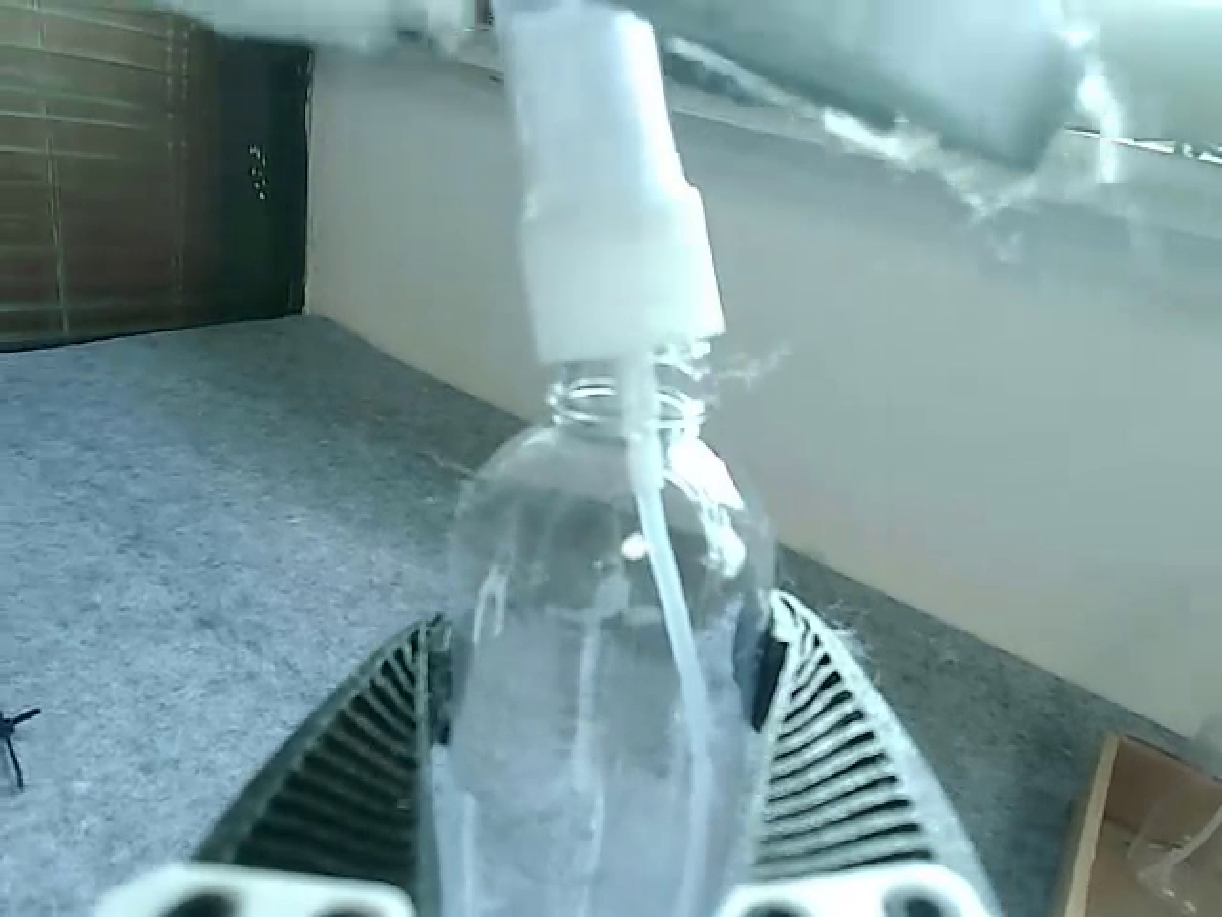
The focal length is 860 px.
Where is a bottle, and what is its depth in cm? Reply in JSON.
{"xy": [566, 763], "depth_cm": 11.6}
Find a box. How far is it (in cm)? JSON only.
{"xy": [1135, 774], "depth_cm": 37.0}
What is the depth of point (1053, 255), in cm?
43.1
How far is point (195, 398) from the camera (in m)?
0.607
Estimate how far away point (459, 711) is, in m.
0.117
